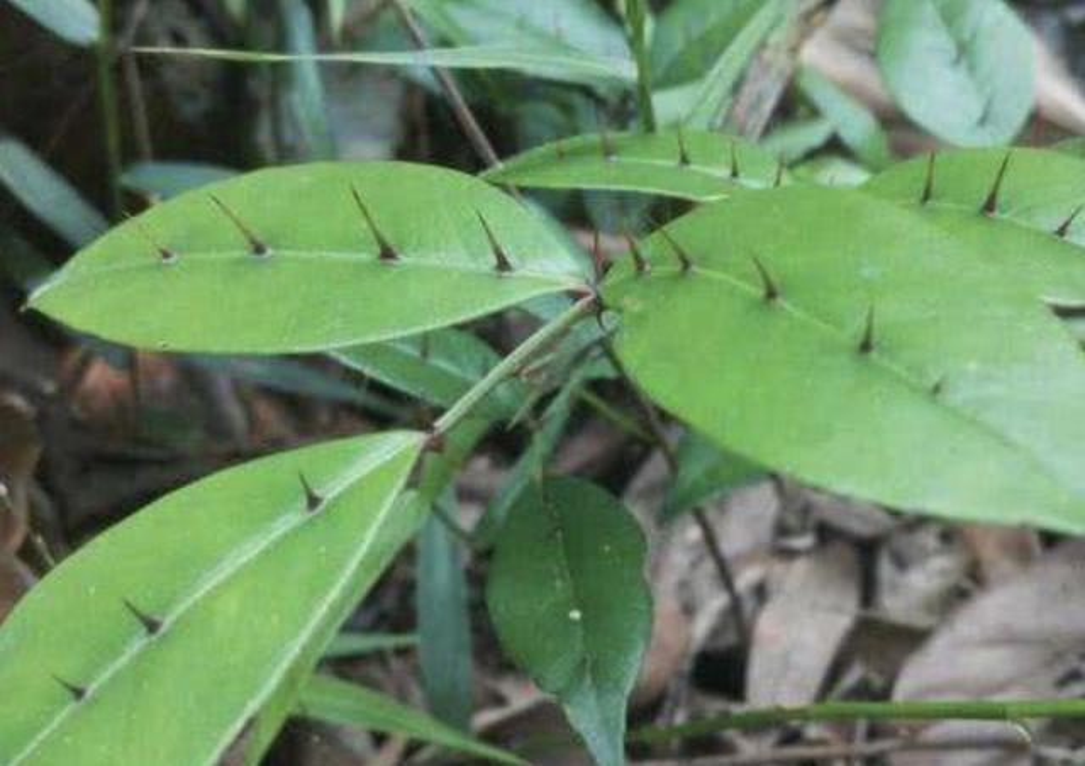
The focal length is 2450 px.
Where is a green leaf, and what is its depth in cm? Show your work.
Location: (311, 260)
Edge pixels: (31, 300), (555, 239)
Apparent size = √((555 - 31)² + (300 - 239)²) = 528 px
Physical size ≈ 6.9 cm
Depth = focal length × physical size / apparent size = 2450 × 6.9 / 528 = 32.0 cm
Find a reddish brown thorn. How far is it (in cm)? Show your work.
Location: (375, 231)
Edge pixels: (351, 183), (392, 261)
Apparent size = √((392 - 351)² + (261 - 183)²) = 88 px
Physical size ≈ 1.1 cm
Depth = focal length × physical size / apparent size = 2450 × 1.1 / 88 = 30.6 cm
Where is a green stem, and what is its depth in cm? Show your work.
Location: (514, 363)
Edge pixels: (433, 431), (594, 295)
Apparent size = √((594 - 433)² + (431 - 295)²) = 211 px
Physical size ≈ 2.7 cm
Depth = focal length × physical size / apparent size = 2450 × 2.7 / 211 = 31.4 cm
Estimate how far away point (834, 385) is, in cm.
27.3
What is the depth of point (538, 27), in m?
0.439
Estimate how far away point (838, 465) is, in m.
0.264
